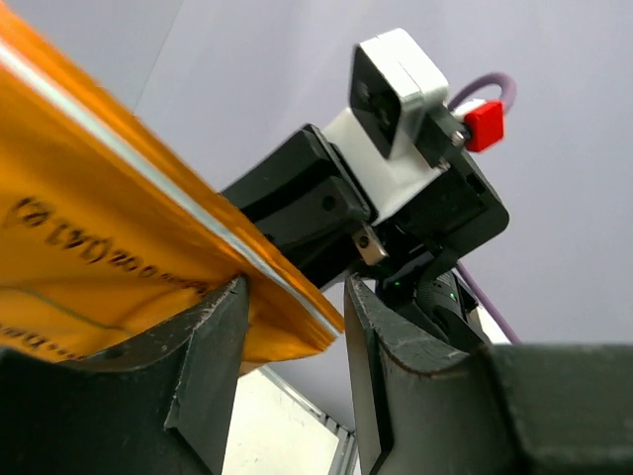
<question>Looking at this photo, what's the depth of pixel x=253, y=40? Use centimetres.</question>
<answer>59.8 centimetres</answer>
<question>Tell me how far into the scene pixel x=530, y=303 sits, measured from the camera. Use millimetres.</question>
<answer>594 millimetres</answer>
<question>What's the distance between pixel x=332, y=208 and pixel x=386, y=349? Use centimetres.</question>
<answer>10.7 centimetres</answer>
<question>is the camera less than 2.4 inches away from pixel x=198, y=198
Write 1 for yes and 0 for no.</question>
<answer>0</answer>
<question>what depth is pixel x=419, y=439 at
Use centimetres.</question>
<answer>6.1 centimetres</answer>
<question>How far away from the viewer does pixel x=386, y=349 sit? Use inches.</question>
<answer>3.1 inches</answer>
